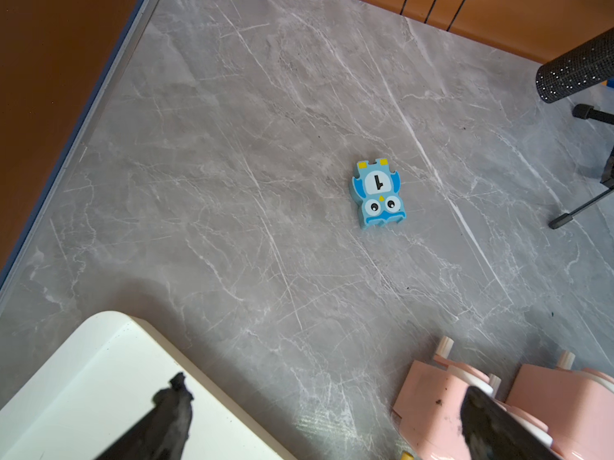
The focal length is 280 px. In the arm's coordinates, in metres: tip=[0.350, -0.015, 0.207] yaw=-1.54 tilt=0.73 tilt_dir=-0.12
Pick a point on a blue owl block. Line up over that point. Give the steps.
Blue owl block: pixel (374, 183)
Spot straight below the gripper: (305, 348)
Gap right in the image ≈ 0.073 m
Gap up in the image ≈ 0.162 m
Image right, in the arm's axes = (cos(yaw), sin(yaw)) = (cos(-1.54), sin(-1.54)) = (0.031, -1.000)
Image up, in the arm's axes = (-sin(yaw), cos(yaw)) = (1.000, 0.031)
Move = gap right × image right + gap up × image up = 0.073 × (0.031, -1.000) + 0.162 × (1.000, 0.031) = (0.164, -0.068) m
Goal = tip + move = (0.350, -0.015) + (0.164, -0.068) = (0.514, -0.083) m
Distance to move = √(0.164² + (-0.068)²) = 0.178 m
Lined up already (within 0.02 m)? 0.178 ≥ 0.02, so no
